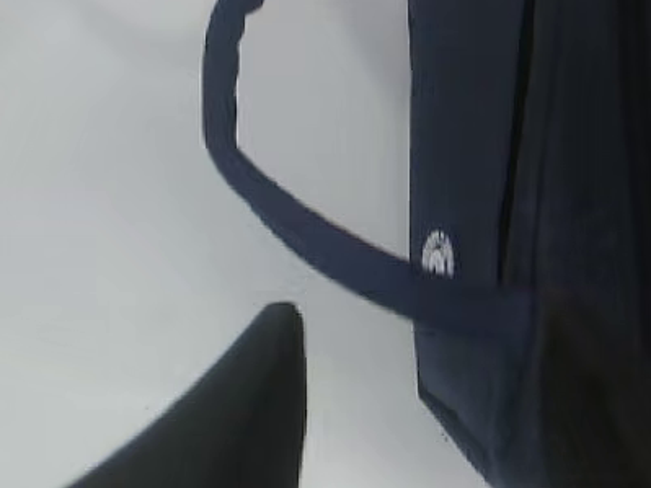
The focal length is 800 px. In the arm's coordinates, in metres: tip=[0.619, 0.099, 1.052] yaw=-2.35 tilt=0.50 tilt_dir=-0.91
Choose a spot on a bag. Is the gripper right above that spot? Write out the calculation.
Bag: pixel (617, 150)
Spot straight below the gripper: (377, 291)
Error right in the image ≈ 0.064 m
Error up in the image ≈ 0.049 m
Image right, in the arm's axes = (cos(yaw), sin(yaw)) = (cos(-2.35), sin(-2.35)) = (-0.703, -0.711)
Image up, in the arm's axes = (-sin(yaw), cos(yaw)) = (0.711, -0.703)
Move = error right · image right + error up · image up = 0.064 · (-0.703, -0.711) + 0.049 · (0.711, -0.703) = (-0.010, -0.080) m
New position = tip + move = (0.619, 0.099) + (-0.010, -0.080) = (0.609, 0.019) m
Distance to move = √((-0.010)² + (-0.080)²) = 0.081 m
Lined up (within 0.02 m)? 0.081 ≥ 0.02, so no
